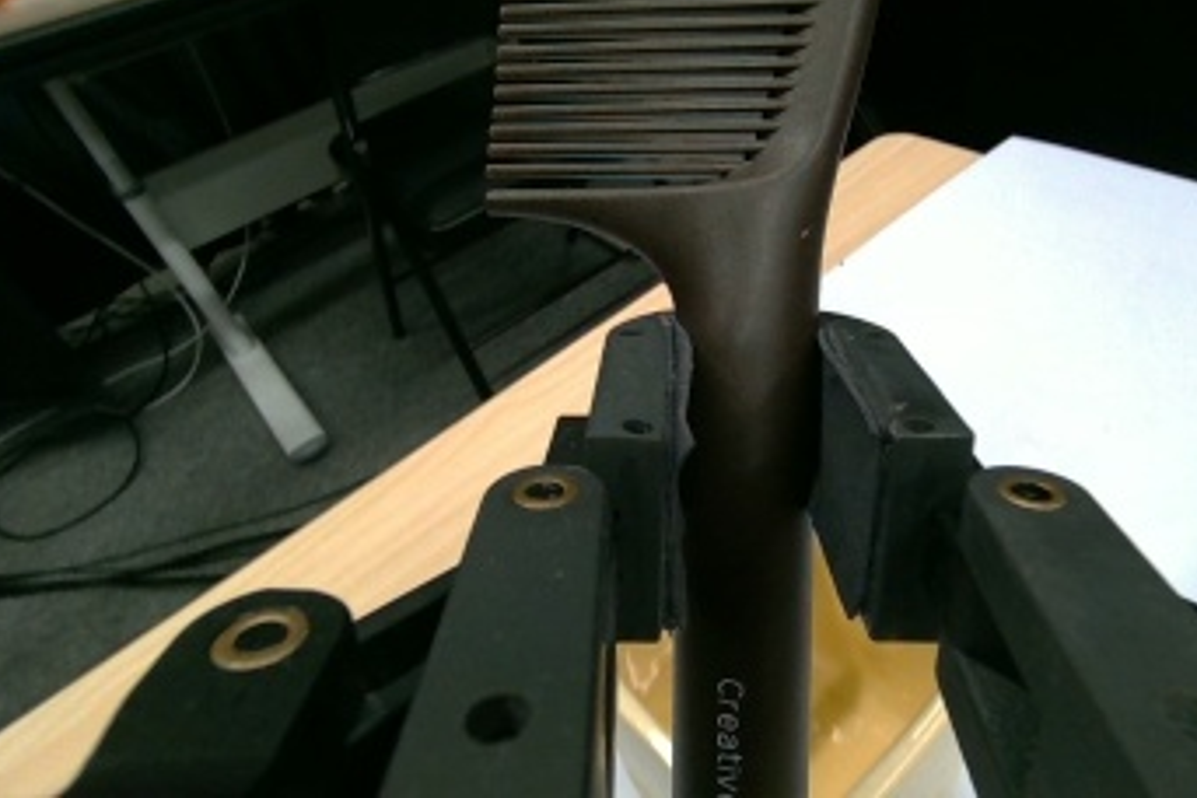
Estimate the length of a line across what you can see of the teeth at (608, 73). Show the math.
Actual size ≈ 4.0 cm
Edges: (498, 73), (796, 73)
Size in the image = 796 - 498 = 298 px
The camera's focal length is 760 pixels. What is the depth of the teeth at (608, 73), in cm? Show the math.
Distance from the camera = focal length × actual size / size in the image = 760 × 4.0 / 298 = 10.2 cm
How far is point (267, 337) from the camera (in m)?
1.57
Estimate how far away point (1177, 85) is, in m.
1.00
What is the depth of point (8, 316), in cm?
115.5
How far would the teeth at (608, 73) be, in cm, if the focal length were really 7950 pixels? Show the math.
Distance from the camera = focal length × actual size / size in the image = 7950 × 4.0 / 298 = 106.7 cm
